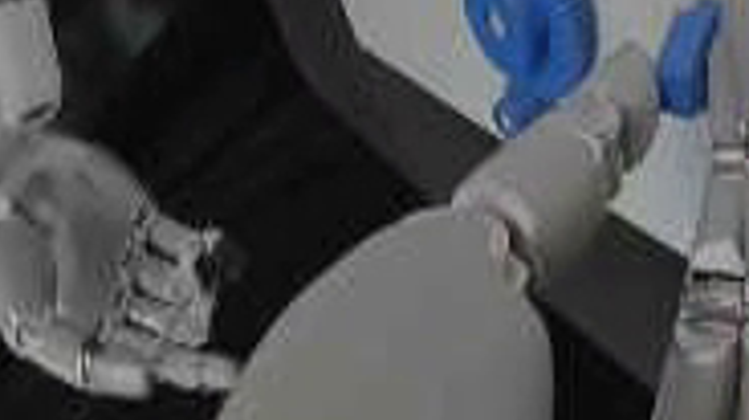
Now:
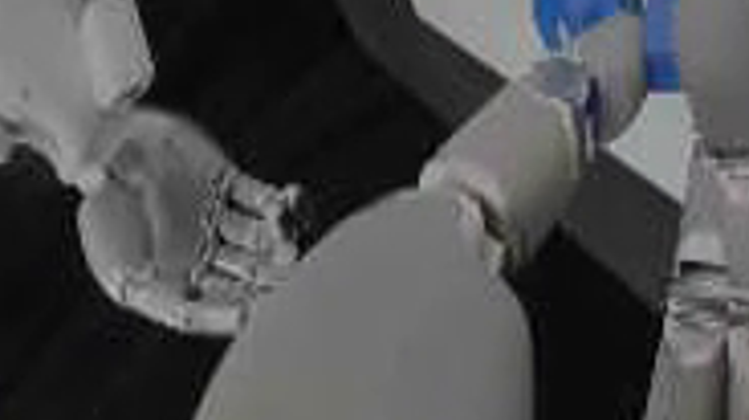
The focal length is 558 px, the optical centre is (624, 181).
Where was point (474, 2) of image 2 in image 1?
[407, 12]
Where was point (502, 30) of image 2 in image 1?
[438, 40]
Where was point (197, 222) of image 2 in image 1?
[110, 266]
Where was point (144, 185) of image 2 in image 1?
[54, 221]
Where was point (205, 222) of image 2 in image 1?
[120, 267]
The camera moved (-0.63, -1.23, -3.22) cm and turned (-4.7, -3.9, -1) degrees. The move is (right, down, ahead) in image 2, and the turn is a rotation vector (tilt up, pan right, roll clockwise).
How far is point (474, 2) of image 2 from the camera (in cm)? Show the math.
In image 1: (407, 12)
Lens distortion: too large to triangulate
Estimated depth ≈ 31.5 cm
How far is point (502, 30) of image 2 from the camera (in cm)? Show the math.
In image 1: (438, 40)
Lens distortion: too large to triangulate
Estimated depth ≈ 30.7 cm
